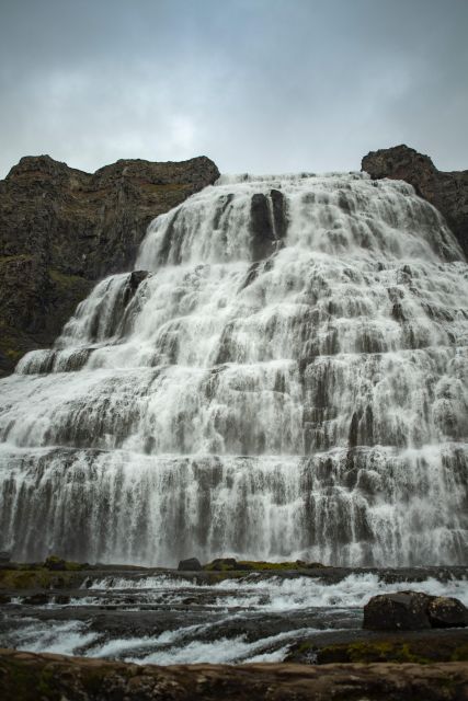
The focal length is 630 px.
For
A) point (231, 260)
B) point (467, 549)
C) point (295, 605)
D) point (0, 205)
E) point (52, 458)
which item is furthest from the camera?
point (0, 205)

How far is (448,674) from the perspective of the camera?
6.96 meters

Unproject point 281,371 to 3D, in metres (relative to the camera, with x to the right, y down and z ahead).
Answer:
(2.69, 1.22, 35.88)

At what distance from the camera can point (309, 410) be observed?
3384 cm

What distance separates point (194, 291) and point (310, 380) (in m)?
17.7

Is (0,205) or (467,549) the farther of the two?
(0,205)

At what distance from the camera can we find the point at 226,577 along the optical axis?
72.2ft

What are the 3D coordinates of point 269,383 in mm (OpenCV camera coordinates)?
(1977, 1884, 35469)

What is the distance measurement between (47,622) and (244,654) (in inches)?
220

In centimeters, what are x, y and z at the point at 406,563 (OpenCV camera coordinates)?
(737, 914, 2697)

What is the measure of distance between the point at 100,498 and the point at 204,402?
26.5ft

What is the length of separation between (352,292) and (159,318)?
50.4 ft

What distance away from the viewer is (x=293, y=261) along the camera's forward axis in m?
48.7

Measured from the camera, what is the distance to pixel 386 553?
27297 mm

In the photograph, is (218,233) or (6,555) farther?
(218,233)

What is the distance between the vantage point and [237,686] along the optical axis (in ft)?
21.1

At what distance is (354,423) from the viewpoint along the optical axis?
106 feet

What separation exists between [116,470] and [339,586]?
1495 cm

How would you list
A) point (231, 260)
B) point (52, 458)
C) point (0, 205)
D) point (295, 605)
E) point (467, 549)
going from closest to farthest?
point (295, 605) < point (467, 549) < point (52, 458) < point (231, 260) < point (0, 205)

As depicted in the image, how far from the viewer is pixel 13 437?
121 ft

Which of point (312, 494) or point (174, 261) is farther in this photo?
point (174, 261)

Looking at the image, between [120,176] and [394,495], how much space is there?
60.9 m

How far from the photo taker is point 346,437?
105 ft
